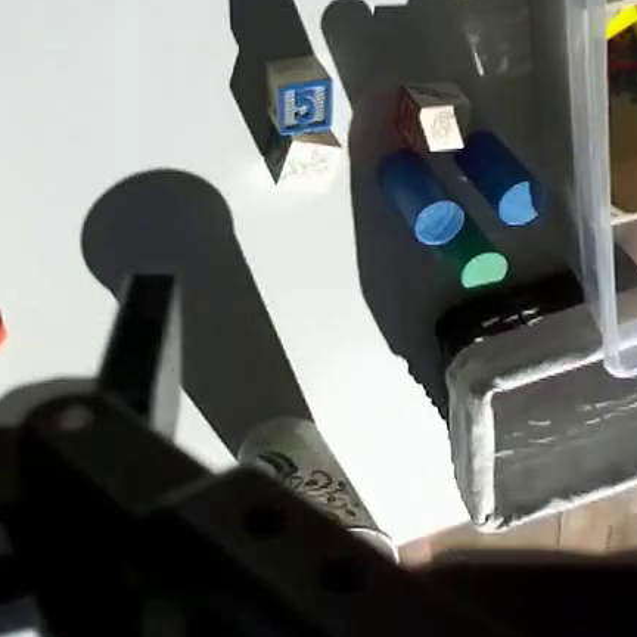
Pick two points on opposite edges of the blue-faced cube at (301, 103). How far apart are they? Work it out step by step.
Actual span ≈ 3.9 cm
Edges: (294, 59), (307, 133)
Apparent span = √((307 - 294)² + (133 - 59)²) = 75 px
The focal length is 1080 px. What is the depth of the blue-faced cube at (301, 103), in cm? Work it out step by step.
Depth = focal length × actual span / apparent span = 1080 × 3.9 / 75 = 56.2 cm
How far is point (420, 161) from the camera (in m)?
0.62
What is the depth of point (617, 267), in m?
0.68
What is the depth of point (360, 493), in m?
0.79
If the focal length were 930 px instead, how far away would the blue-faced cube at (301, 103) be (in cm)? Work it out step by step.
Depth = focal length × actual span / apparent span = 930 × 3.9 / 75 = 48.4 cm
